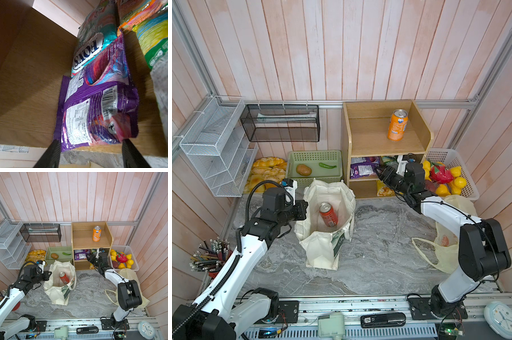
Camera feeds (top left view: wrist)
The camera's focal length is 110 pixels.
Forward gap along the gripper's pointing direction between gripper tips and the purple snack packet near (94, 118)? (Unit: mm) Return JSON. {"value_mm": 30}
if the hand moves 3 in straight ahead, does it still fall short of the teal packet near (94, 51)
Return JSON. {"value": true}
